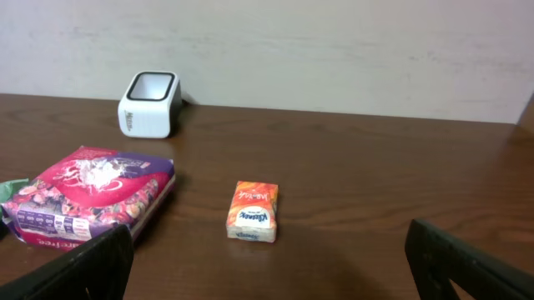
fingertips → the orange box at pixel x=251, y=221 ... 197 mm
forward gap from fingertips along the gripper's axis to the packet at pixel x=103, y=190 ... 160 mm
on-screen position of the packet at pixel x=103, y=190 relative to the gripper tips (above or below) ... above
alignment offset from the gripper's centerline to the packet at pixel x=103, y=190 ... left by 167 mm and down by 82 mm
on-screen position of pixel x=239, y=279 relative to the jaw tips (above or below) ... below
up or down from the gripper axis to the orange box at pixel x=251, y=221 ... down
